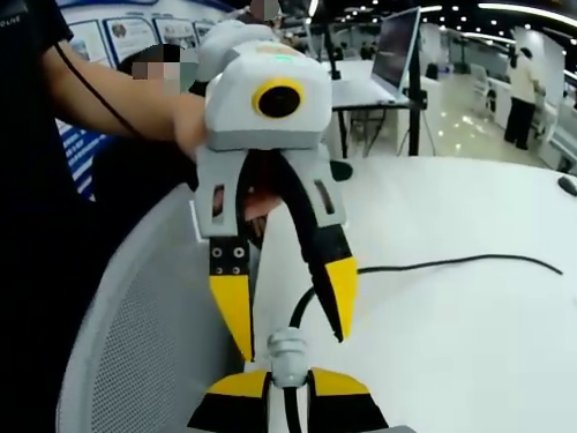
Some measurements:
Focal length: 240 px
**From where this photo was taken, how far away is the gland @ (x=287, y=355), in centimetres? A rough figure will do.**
12cm.

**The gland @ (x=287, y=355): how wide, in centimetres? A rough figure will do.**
2cm.

